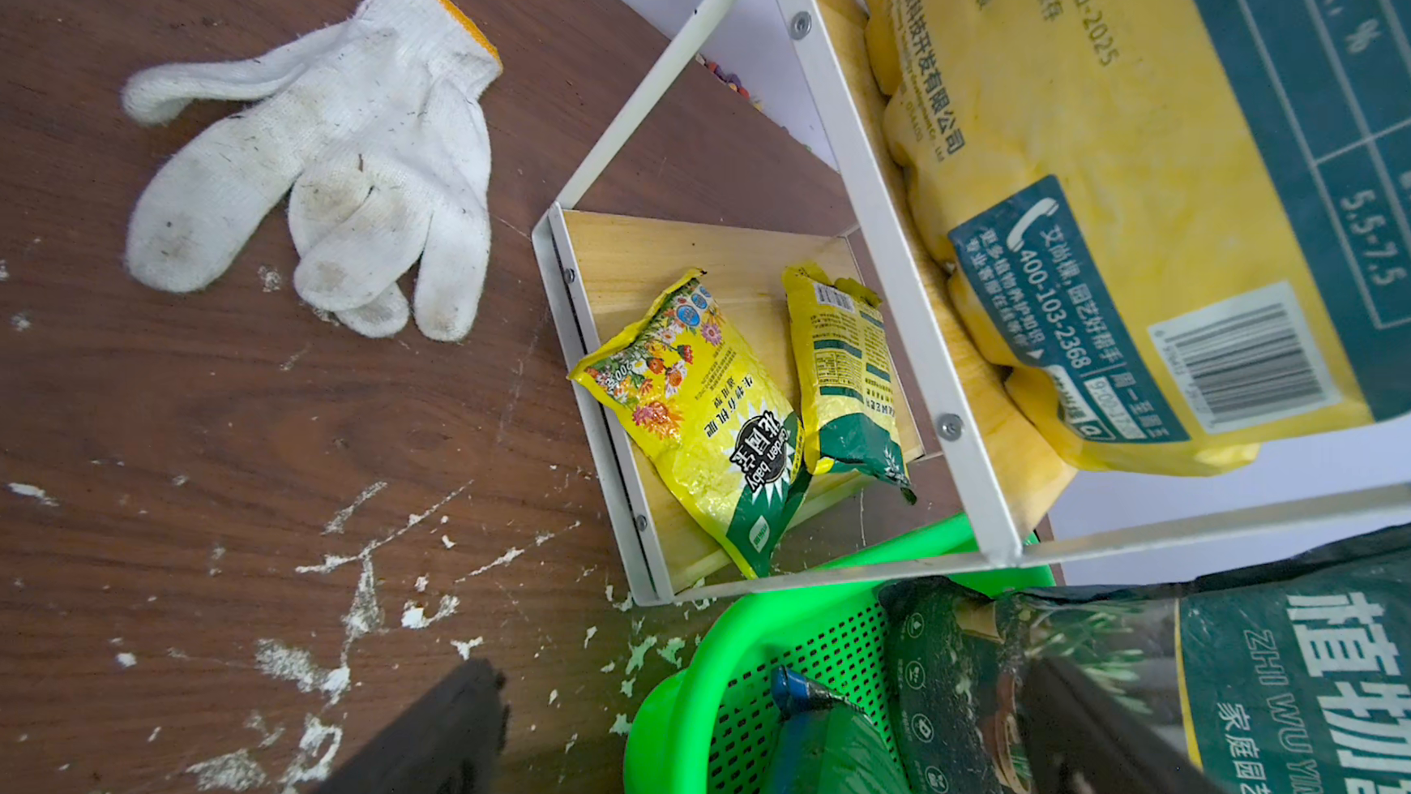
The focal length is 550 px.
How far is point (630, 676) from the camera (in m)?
0.274
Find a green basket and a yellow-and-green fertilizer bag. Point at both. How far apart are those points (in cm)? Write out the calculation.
Green basket: at (701, 740), depth ≈ 18.3 cm
Yellow-and-green fertilizer bag: at (707, 415), depth ≈ 28.7 cm
Difference across the image ≈ 9.5 cm
Depth difference = 28.7 − 18.3 = 10.4 cm
Straight-line distance = √(difference across the image² + depth difference²) = √(9.5² + 10.4²) = 14.1 cm
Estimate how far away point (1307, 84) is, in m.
0.101
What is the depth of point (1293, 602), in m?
0.263
